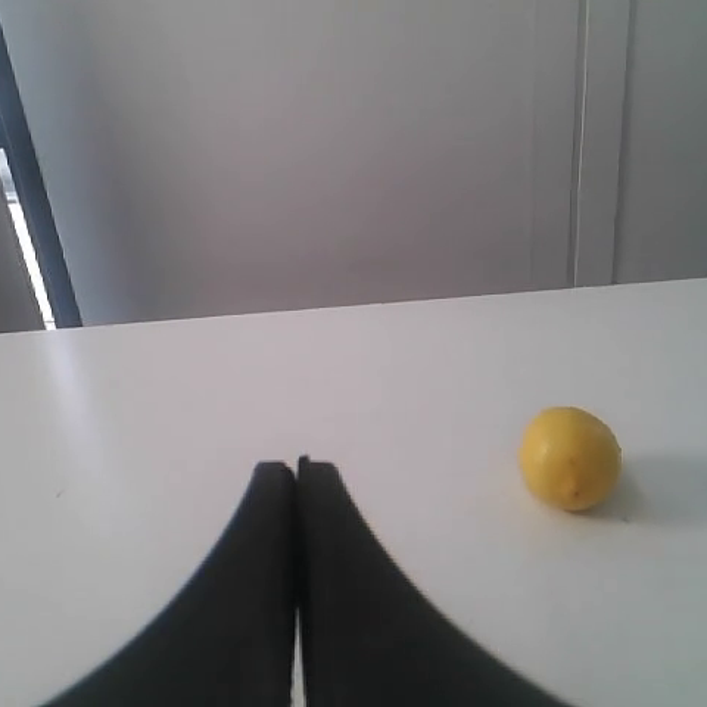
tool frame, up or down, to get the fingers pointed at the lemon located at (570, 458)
down
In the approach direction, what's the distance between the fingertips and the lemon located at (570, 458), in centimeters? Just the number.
24.7
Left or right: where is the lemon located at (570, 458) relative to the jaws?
right
